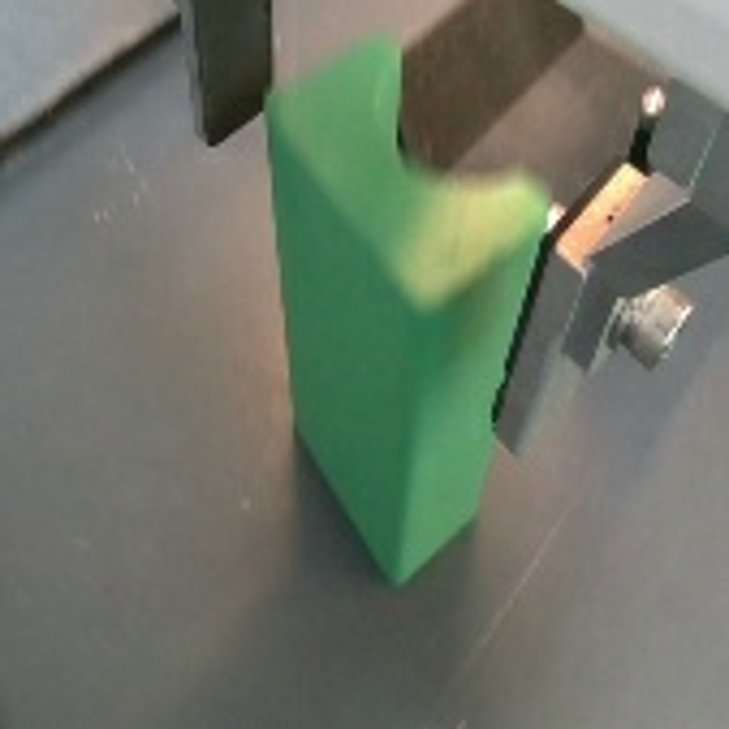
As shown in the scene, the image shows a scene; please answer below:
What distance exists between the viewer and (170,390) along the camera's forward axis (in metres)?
0.239

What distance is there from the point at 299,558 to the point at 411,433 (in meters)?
0.072

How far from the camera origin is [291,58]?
0.328 metres

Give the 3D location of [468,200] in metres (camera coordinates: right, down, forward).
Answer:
(0.021, -0.025, 0.142)

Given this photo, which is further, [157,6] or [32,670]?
[157,6]

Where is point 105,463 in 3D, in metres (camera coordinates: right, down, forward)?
(-0.088, 0.025, 0.225)

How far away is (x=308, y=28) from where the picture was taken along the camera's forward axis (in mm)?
339

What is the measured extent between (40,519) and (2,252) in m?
0.099

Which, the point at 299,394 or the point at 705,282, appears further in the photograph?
the point at 705,282

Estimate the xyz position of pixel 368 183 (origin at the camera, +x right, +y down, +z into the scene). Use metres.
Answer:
(0.001, -0.029, 0.143)

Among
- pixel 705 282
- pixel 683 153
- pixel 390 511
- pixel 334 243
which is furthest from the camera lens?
pixel 705 282

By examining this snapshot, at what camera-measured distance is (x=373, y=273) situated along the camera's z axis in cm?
14.0

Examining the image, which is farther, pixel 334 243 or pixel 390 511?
pixel 390 511

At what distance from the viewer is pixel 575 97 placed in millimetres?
307

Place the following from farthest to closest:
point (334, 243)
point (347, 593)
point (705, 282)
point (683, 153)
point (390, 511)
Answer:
point (705, 282)
point (347, 593)
point (390, 511)
point (334, 243)
point (683, 153)

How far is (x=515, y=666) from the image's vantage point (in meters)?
0.200

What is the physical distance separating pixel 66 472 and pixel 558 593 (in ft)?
0.535

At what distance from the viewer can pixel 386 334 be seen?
14.6 cm

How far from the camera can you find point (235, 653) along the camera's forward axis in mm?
198

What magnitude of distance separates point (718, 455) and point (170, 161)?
23.1cm

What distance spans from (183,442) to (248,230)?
0.078m

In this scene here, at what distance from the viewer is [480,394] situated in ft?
0.553

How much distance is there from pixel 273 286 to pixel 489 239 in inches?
5.48
